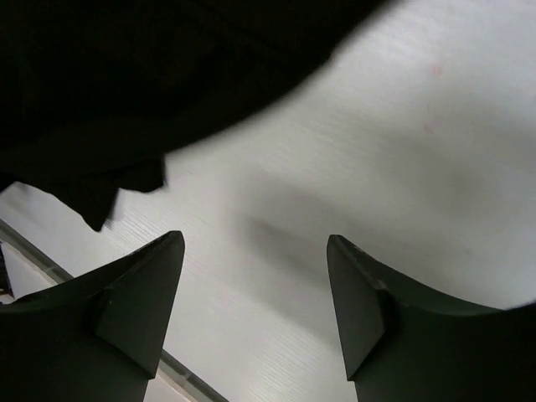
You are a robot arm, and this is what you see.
In 3D, how far are the fingertips from the clothing at [151, 75]? Answer: roughly 10.6 centimetres
